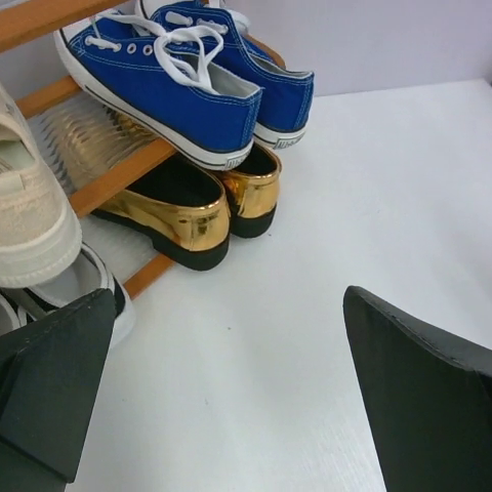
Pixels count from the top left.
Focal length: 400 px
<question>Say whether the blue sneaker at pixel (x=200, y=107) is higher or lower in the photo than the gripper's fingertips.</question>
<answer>Higher.</answer>
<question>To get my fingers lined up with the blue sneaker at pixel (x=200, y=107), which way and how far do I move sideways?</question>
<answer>Left: 2.4cm.</answer>
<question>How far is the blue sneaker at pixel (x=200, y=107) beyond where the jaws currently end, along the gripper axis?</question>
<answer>About 23.0cm.</answer>
